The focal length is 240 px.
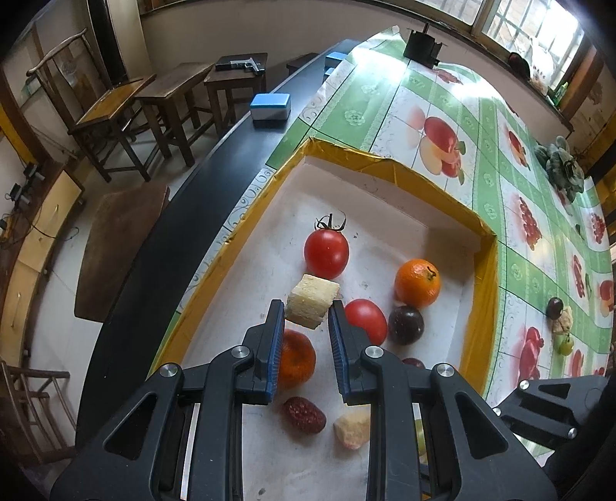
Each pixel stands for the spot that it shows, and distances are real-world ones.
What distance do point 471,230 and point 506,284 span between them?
9.5cm

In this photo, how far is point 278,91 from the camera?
26.6cm

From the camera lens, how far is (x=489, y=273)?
15.1cm

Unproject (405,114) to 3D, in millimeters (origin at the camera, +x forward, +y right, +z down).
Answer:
(221, 114, -156)

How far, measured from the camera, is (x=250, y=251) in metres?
0.165

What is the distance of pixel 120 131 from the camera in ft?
2.434

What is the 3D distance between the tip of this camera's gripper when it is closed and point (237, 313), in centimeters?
4.9

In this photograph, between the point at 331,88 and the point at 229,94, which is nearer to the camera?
the point at 331,88

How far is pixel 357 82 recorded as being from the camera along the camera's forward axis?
22.2 cm

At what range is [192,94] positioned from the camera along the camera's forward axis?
3.456 feet

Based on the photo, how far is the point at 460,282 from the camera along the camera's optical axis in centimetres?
18.1

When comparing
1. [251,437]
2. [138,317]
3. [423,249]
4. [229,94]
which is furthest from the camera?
[229,94]

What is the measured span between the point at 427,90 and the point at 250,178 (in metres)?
0.264

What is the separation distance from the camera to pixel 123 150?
1.133 meters

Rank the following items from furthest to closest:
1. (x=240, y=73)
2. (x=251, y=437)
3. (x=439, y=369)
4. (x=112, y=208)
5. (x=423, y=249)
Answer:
(x=240, y=73), (x=112, y=208), (x=423, y=249), (x=251, y=437), (x=439, y=369)

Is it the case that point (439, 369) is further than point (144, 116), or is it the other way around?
point (144, 116)

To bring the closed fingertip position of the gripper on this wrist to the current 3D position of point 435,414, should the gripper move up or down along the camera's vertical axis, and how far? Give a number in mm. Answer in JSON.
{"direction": "down", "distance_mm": 17}

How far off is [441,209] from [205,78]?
1.081 metres

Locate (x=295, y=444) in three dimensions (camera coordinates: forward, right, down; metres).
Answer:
(0.122, -0.006, 0.131)

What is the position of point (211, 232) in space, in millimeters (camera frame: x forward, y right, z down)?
(179, -74, -16)

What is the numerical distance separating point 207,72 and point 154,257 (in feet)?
3.801

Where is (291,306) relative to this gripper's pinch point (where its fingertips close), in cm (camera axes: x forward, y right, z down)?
(-1.8, -0.6, -0.8)

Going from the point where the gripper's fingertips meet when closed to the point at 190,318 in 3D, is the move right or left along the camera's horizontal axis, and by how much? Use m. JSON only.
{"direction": "left", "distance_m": 0.063}

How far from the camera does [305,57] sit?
933 millimetres

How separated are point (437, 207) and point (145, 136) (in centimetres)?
179.9

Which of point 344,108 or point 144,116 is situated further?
point 144,116

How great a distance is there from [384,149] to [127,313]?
274mm
